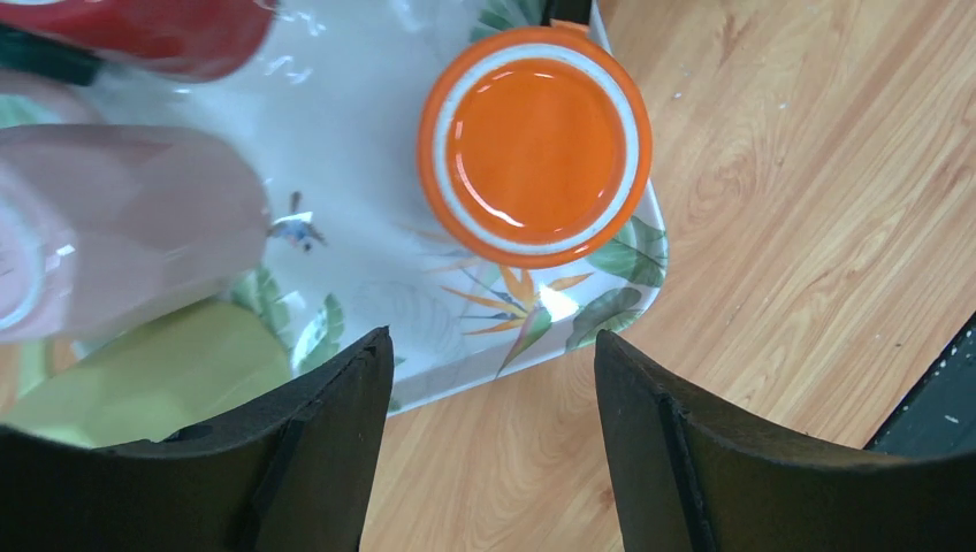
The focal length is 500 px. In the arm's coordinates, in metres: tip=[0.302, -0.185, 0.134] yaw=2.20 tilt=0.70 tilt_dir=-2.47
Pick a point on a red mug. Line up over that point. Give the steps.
Red mug: at (188, 39)
Spot straight below the gripper: (500, 271)
Error right in the picture ≈ -0.125 m
Error up in the picture ≈ 0.101 m
Picture right, in the arm's axes = (cos(yaw), sin(yaw)) = (cos(2.20), sin(2.20)) = (-0.589, 0.808)
Picture up, in the arm's axes = (-sin(yaw), cos(yaw)) = (-0.808, -0.589)
Move = error right × picture right + error up × picture up = -0.125 × (-0.589, 0.808) + 0.101 × (-0.808, -0.589) = (-0.008, -0.160) m
Target = tip + move = (0.302, -0.185) + (-0.008, -0.160) = (0.294, -0.345) m
Length of the move = √((-0.008)² + (-0.160)²) = 0.160 m
Lined up before the move (within 0.02 m)? 0.160 ≥ 0.02, so no
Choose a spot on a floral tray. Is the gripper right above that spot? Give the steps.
Floral tray: at (364, 269)
Spot straight below the gripper: (500, 271)
Error right in the picture ≈ -0.072 m
Error up in the picture ≈ 0.000 m
Picture right, in the arm's axes = (cos(yaw), sin(yaw)) = (cos(2.20), sin(2.20)) = (-0.589, 0.808)
Picture up, in the arm's axes = (-sin(yaw), cos(yaw)) = (-0.808, -0.589)
Move = error right × picture right + error up × picture up = -0.072 × (-0.589, 0.808) + 0.000 × (-0.808, -0.589) = (0.042, -0.058) m
Target = tip + move = (0.302, -0.185) + (0.042, -0.058) = (0.344, -0.243) m
Length of the move = √(0.042² + (-0.058)²) = 0.072 m
Lined up (within 0.02 m)? 0.072 ≥ 0.02, so no
